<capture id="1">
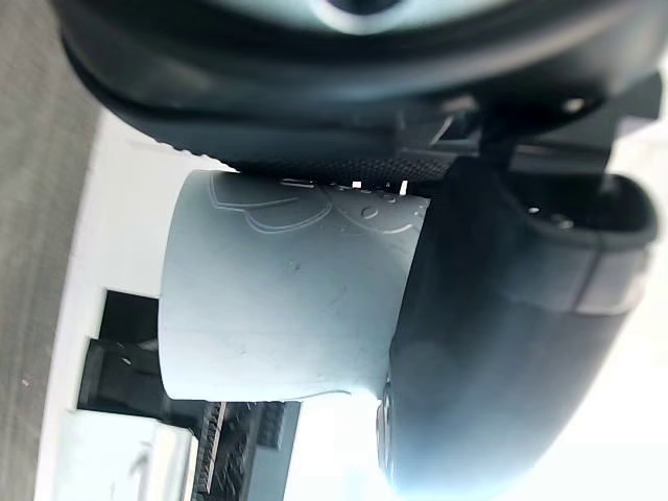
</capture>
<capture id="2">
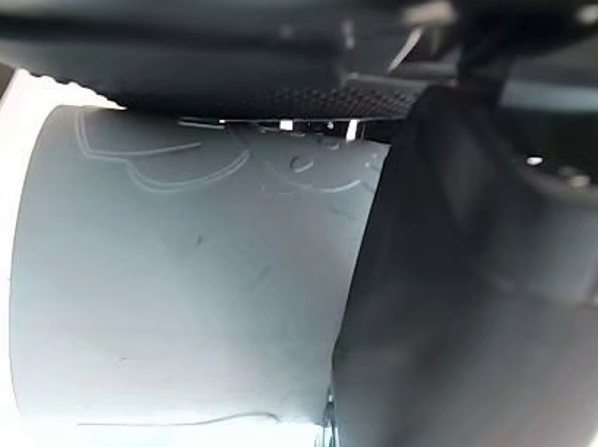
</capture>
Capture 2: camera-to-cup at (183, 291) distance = 2.9 in
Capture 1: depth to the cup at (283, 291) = 3.0 in
